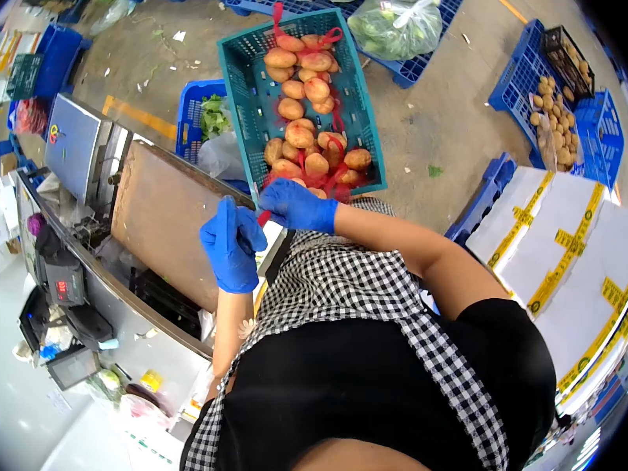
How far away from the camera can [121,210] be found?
74.6cm

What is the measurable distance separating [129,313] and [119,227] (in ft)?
1.219

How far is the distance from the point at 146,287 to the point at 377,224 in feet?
4.599

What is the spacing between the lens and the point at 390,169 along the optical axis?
1211mm

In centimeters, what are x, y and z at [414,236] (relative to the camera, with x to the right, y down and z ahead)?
(15.5, 0.1, 35.0)

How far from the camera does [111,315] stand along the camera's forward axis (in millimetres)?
689

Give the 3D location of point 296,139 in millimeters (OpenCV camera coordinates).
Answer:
(-51, -303, 723)

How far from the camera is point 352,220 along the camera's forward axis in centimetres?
38.8

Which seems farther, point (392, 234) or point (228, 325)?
point (392, 234)

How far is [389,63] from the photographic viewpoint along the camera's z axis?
2.889 feet

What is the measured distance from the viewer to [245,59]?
0.693 m

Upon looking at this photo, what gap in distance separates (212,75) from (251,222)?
1326 mm

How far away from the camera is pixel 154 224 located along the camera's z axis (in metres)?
0.764

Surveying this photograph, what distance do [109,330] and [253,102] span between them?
1.156 meters

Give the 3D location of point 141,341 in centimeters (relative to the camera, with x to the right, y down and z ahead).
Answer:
(-69.1, 43.6, 72.8)

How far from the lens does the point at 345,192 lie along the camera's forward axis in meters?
0.682

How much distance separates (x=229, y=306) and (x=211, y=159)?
27.14 inches

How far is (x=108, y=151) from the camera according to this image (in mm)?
775

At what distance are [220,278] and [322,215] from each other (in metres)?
0.200
